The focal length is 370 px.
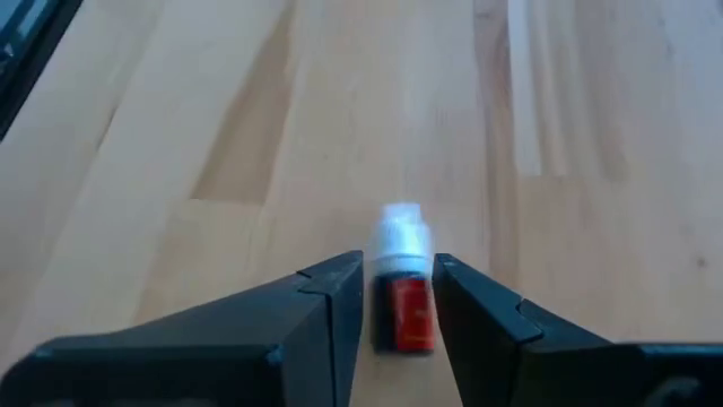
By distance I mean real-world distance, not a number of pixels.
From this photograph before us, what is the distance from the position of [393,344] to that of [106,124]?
0.163 metres

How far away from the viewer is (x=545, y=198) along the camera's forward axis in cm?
13.4

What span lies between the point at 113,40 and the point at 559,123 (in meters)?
0.223

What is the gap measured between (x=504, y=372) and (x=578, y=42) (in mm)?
156

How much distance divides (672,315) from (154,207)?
19.1 cm

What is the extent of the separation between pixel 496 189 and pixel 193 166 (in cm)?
12.4

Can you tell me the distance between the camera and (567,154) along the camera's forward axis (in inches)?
5.51

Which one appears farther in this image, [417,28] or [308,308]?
[417,28]

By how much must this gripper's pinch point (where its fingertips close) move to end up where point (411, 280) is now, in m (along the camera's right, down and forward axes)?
(0.003, 0.004, 0.002)

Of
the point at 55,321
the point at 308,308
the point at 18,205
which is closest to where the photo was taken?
the point at 308,308

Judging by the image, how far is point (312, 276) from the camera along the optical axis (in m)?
0.085

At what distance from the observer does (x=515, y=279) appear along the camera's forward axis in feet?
0.406

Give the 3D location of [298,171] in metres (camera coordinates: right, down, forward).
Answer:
(-0.028, -0.014, 0.149)

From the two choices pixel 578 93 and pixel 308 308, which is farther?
pixel 578 93

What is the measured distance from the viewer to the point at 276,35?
181 mm

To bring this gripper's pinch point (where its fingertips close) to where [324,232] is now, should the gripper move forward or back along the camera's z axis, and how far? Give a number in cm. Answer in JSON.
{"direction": "forward", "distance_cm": 2.8}

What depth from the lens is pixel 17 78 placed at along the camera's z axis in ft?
0.606

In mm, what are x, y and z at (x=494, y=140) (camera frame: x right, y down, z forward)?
(50, -26, 145)

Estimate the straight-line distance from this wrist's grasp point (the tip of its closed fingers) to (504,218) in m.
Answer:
0.047

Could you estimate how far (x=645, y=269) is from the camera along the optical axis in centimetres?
12.1

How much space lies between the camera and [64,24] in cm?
19.9

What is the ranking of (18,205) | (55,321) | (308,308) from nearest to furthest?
(308,308)
(55,321)
(18,205)

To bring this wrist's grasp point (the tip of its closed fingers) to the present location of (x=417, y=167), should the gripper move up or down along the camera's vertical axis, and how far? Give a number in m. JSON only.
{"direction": "up", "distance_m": 0.033}

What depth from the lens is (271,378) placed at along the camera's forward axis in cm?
3.6

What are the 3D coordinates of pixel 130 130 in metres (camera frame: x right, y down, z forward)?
(-0.109, -0.034, 0.167)

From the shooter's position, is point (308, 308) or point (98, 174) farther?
point (98, 174)

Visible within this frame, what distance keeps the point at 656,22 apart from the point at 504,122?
0.087 m
